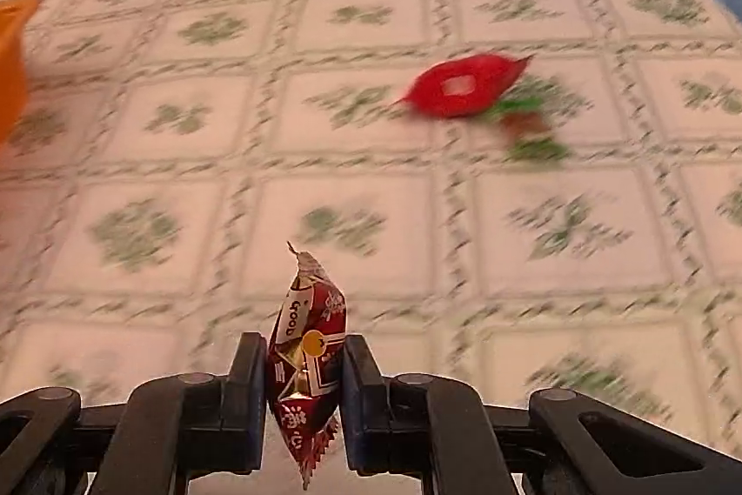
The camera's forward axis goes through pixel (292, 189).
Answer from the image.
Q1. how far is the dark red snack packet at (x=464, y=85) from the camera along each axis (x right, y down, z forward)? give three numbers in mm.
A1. (81, -53, 309)

